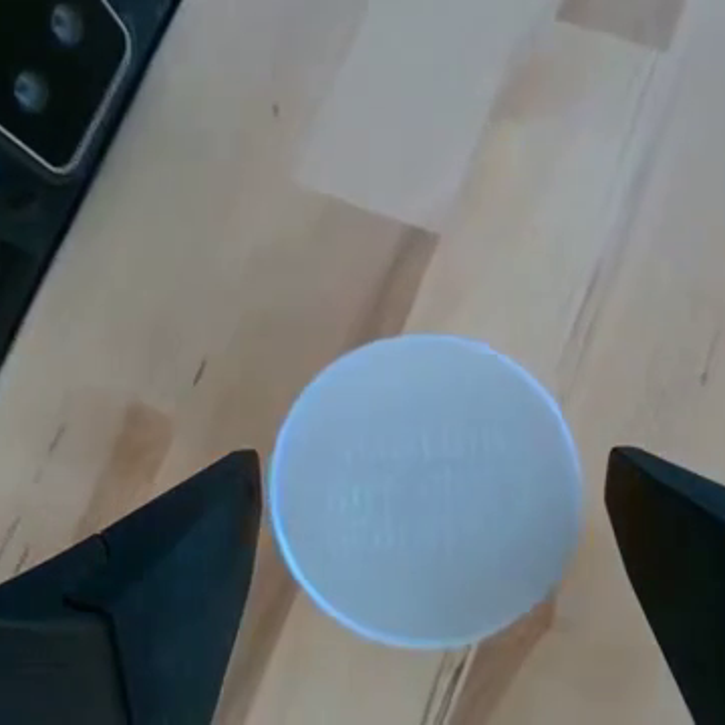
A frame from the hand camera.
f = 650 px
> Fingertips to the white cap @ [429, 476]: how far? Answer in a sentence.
The distance from the fingertips to the white cap @ [429, 476] is 1.2 cm.
